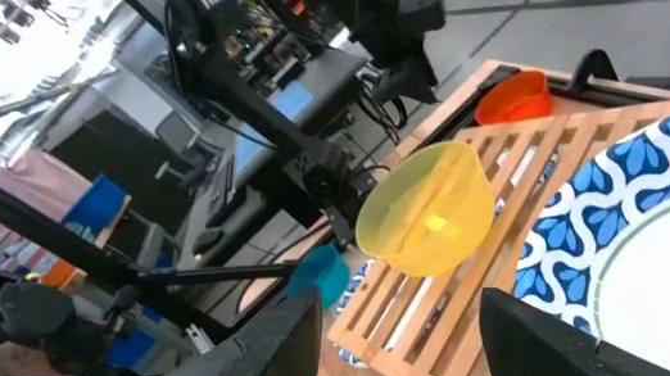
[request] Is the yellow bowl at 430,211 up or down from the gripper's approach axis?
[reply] down
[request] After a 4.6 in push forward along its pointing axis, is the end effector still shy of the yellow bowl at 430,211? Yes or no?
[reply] yes
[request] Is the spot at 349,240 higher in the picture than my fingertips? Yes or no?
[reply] yes
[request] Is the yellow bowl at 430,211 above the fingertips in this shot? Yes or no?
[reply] yes
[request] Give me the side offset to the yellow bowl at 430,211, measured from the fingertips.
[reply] 0.048 m to the right
